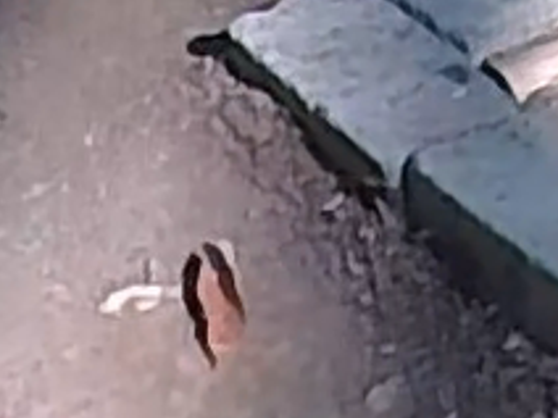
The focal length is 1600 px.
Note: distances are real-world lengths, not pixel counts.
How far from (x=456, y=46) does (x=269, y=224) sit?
0.19 m

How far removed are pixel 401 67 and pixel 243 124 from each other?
119 millimetres

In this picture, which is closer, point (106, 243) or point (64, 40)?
point (106, 243)

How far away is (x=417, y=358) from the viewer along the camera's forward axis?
957 mm

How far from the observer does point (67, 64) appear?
1.21 metres

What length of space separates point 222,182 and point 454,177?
17.4 cm

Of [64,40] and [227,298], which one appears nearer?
[227,298]

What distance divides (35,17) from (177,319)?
14.67 inches

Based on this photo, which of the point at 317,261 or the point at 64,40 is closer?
the point at 317,261

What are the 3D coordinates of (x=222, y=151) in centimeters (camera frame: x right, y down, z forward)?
(-3.8, -4.0, 110.5)

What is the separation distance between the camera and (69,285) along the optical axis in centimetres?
102.4

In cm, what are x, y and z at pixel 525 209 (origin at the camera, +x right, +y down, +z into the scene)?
(14.8, 0.0, 95.2)

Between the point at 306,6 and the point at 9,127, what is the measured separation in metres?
0.23

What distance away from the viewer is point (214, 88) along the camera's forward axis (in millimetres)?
1156

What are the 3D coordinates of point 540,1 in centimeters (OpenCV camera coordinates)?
(19.0, -15.2, 115.0)

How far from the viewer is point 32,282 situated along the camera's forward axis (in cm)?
103.0

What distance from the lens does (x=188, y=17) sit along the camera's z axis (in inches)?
48.91

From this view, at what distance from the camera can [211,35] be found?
47.36 inches

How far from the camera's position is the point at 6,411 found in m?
0.95

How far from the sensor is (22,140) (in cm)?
113.9

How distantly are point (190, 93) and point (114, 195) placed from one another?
0.11m
